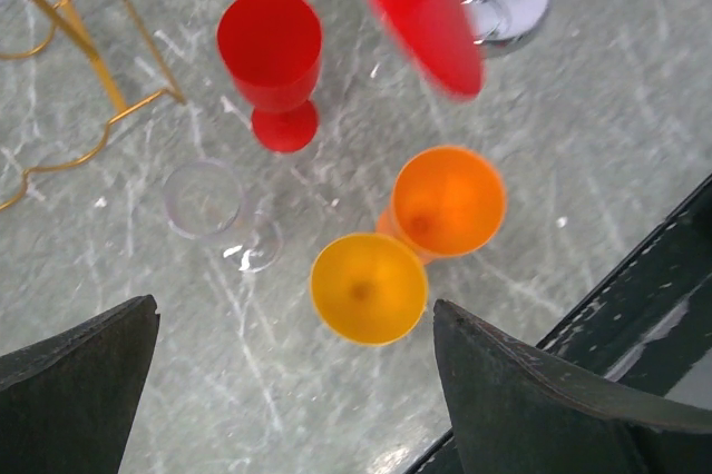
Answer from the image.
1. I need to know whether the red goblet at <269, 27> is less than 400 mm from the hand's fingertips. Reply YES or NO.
YES.
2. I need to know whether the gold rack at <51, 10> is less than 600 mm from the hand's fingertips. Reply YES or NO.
YES.
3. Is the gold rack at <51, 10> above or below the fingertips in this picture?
Above.
